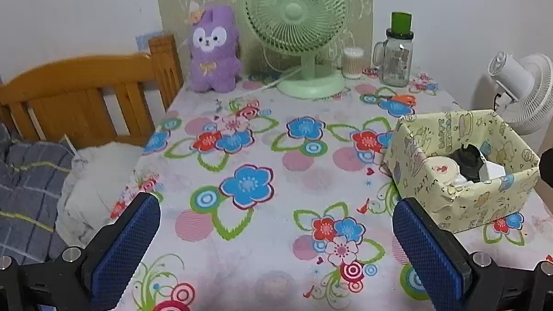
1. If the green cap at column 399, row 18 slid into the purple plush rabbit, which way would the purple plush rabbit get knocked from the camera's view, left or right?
Left.
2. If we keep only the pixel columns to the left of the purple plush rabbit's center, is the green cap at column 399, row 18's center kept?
No.
